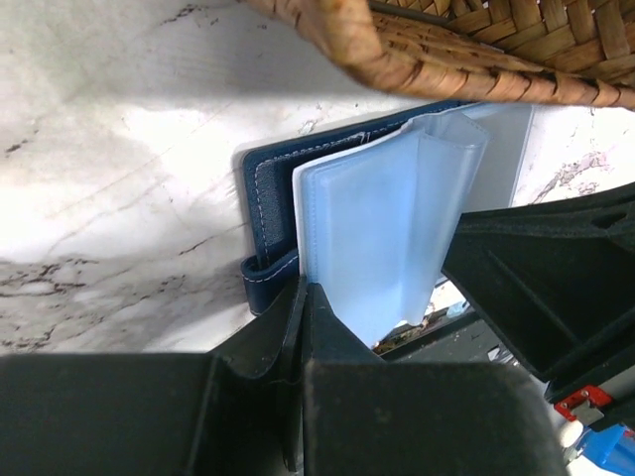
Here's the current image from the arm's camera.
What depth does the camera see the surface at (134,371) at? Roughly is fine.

I'd estimate 0.03 m.

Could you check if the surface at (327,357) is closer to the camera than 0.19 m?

yes

